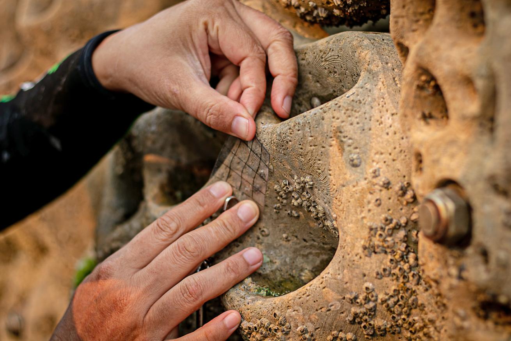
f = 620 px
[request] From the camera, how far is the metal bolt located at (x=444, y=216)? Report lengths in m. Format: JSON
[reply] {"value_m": 0.387}
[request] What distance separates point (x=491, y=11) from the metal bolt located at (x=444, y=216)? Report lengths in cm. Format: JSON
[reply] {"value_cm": 12.8}
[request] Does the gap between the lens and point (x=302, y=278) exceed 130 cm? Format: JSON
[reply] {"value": false}
